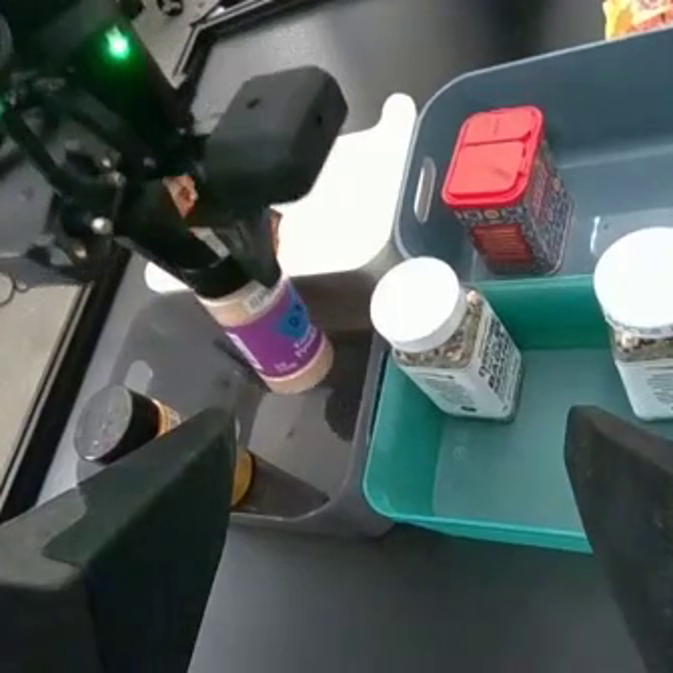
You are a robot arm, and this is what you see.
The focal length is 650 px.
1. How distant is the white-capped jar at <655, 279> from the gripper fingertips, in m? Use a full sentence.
The white-capped jar at <655, 279> is located 0.185m from the end effector's fingertips.
